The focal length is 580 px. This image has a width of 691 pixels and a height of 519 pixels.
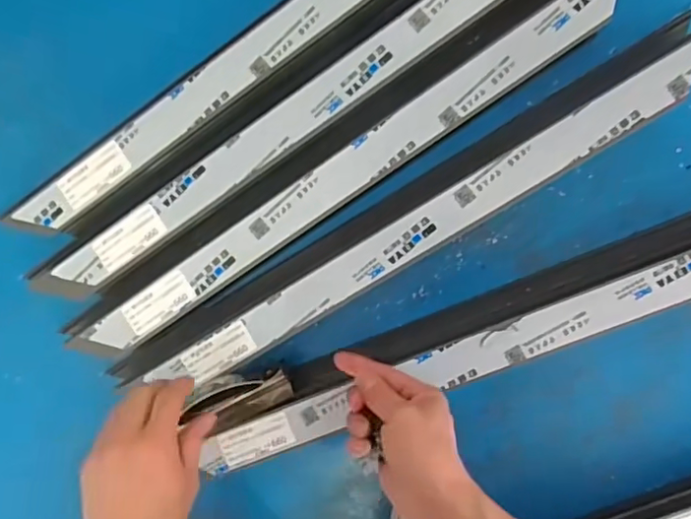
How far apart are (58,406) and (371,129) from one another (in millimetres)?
434

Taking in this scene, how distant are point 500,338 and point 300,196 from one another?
0.217m

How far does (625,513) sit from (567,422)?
108 millimetres

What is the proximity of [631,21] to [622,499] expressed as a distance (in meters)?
0.446

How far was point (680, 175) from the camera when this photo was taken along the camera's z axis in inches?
20.66

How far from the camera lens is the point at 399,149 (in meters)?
0.512

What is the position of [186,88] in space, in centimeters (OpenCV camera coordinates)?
(-14.2, -15.3, 53.4)

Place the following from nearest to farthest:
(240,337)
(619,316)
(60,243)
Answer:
(619,316) → (240,337) → (60,243)

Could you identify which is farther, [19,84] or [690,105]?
[19,84]

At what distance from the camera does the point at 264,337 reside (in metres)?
0.538

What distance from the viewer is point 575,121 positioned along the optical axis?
0.492m

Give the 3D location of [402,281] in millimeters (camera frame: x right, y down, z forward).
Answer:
(56, 22, 567)

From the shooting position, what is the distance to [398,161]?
0.513 m

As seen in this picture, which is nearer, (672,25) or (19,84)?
(672,25)

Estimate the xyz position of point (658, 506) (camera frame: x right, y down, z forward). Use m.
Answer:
(0.303, 0.240, 0.549)

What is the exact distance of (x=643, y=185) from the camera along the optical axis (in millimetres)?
530

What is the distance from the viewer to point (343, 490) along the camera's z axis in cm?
58.7

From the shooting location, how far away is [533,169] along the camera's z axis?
1.629ft

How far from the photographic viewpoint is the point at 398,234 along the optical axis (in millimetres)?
515

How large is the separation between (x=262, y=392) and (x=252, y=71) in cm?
29.3

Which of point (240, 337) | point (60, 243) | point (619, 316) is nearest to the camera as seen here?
point (619, 316)

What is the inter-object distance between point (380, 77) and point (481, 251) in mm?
185

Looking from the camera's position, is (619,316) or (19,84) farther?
(19,84)
